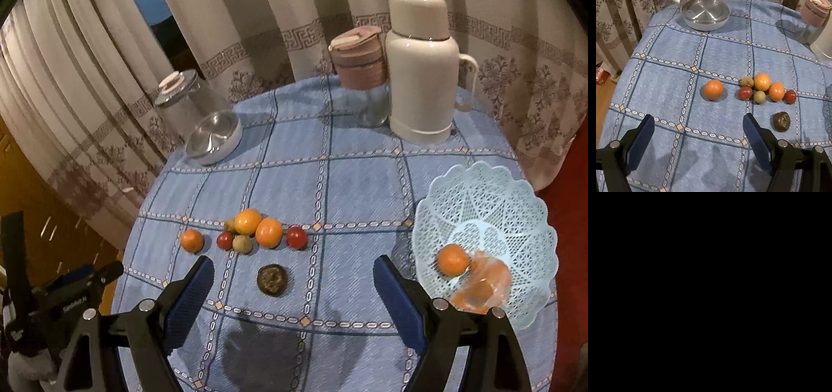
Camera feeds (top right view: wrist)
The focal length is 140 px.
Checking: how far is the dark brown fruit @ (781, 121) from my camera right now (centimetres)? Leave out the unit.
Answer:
25.6
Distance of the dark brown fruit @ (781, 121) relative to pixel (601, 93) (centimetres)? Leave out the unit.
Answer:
136.3
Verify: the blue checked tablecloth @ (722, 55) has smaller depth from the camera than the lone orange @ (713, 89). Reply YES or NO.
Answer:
NO
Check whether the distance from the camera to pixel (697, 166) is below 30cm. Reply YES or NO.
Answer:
YES
